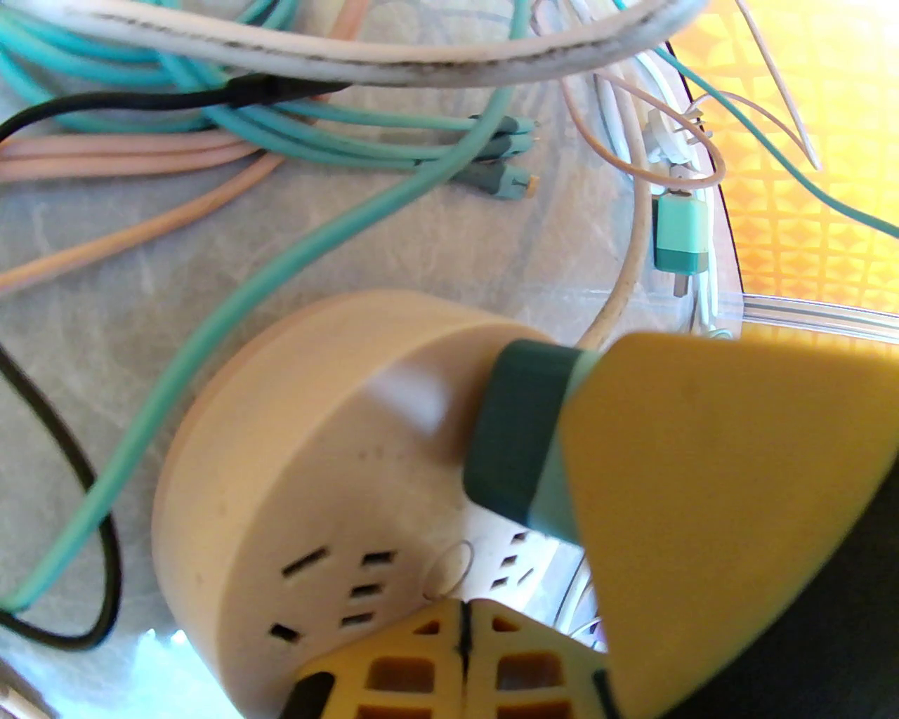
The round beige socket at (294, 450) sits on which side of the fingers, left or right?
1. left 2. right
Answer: 1
